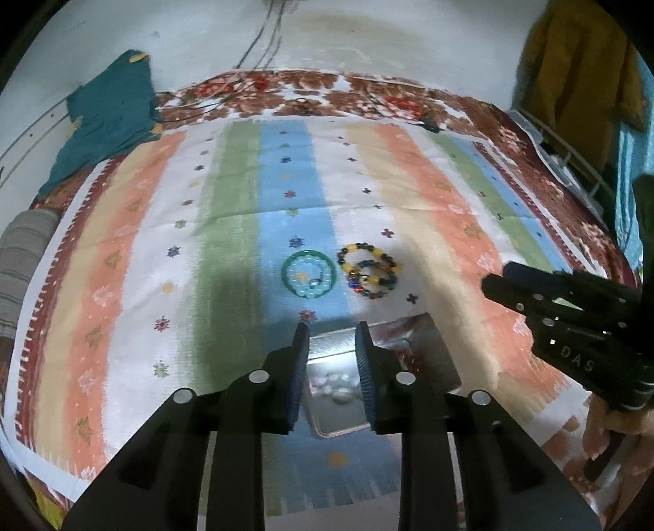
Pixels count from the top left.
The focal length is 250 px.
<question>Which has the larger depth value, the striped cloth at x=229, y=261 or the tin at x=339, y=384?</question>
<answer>the striped cloth</answer>
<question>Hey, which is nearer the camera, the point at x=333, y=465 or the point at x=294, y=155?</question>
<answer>the point at x=333, y=465</answer>
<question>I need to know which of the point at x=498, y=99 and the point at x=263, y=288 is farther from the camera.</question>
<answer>the point at x=498, y=99</answer>
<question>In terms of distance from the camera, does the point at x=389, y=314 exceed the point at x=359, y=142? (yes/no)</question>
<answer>no</answer>
